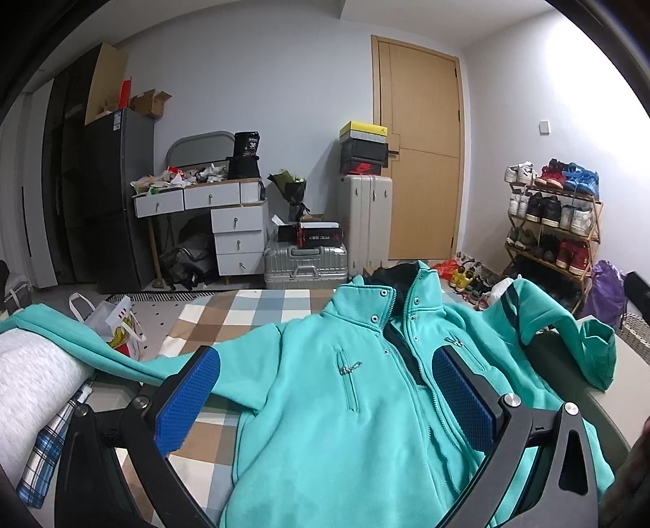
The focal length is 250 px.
How much farther from the viewer is the black box at (246, 144) than the teal jacket at (349, 406)?
=> Approx. 99 cm
Compute the depth of pixel (294, 106) in camera coordinates.
=> Approx. 151 cm
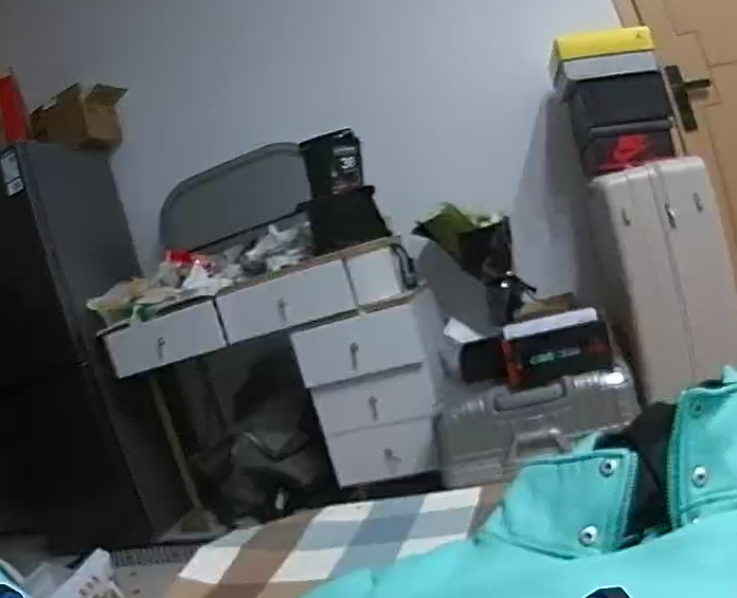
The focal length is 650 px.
How much farther from the viewer is pixel (426, 89) than pixel (597, 112)?
=> Approx. 43 cm
Compute the depth of the cluttered white drawer desk at (317, 344) in camera coordinates.
=> Approx. 162 cm
